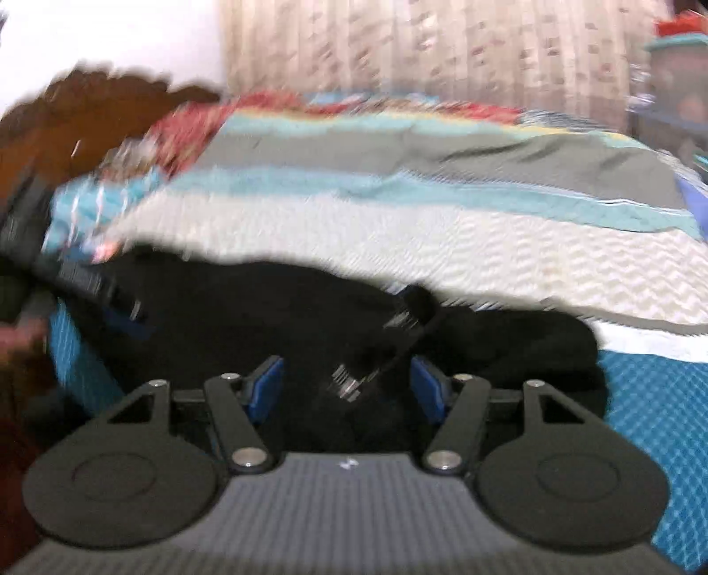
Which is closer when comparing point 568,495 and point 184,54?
point 568,495

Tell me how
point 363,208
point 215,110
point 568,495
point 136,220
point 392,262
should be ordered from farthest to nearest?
1. point 215,110
2. point 136,220
3. point 363,208
4. point 392,262
5. point 568,495

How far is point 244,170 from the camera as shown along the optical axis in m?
0.793

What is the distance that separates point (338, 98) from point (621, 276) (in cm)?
127.3

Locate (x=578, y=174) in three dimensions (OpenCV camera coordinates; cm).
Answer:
(42.4, -20.1, 48.3)

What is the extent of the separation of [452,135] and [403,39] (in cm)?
74.9

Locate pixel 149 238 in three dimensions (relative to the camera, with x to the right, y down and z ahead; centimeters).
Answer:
(-42.8, -9.3, 60.7)

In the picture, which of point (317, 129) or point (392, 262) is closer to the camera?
point (392, 262)

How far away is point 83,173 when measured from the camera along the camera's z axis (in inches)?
34.93

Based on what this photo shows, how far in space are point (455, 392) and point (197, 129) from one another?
3.888 feet

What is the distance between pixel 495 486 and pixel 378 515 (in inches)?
0.83

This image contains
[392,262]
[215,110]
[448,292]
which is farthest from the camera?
[215,110]

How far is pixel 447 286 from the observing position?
353 mm

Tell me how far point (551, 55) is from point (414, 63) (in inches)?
22.08

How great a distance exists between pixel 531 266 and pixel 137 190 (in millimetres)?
1021

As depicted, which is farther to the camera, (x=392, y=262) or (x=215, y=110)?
(x=215, y=110)

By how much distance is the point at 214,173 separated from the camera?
823mm

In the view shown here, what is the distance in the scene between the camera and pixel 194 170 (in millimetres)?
883

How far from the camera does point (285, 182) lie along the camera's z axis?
0.705m

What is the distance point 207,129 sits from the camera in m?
0.969

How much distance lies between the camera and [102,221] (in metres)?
0.721

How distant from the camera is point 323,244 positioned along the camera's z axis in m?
0.489

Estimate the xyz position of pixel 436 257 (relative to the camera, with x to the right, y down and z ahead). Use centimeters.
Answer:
(11.0, -3.2, 41.2)
